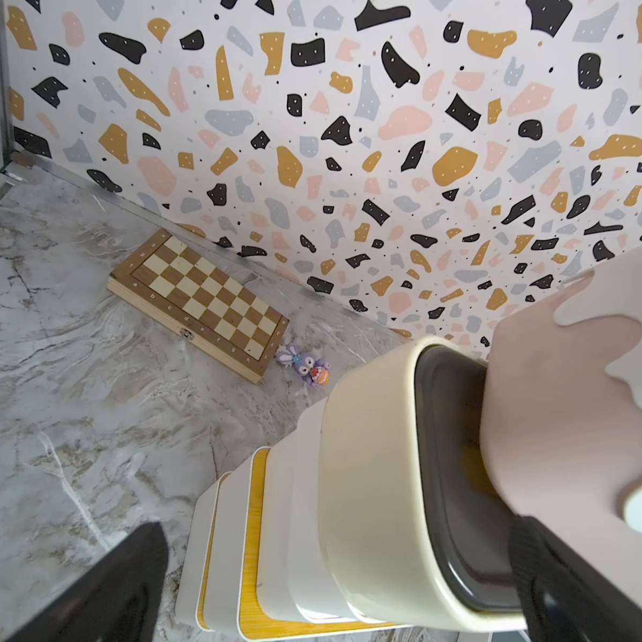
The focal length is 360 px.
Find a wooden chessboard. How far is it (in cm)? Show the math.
Location: (167, 279)
Edge pixels: (180, 334), (221, 271)
Apparent span = √((221 − 180)² + (334 − 271)²) = 75 px
Physical span ≈ 11.8 cm
Distance = focal length × physical span / apparent span = 360 × 11.8 / 75 = 56.6 cm
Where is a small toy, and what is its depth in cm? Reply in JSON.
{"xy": [313, 368], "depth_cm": 59.4}
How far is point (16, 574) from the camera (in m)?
0.326
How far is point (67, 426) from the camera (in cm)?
39.6
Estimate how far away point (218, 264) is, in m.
0.616
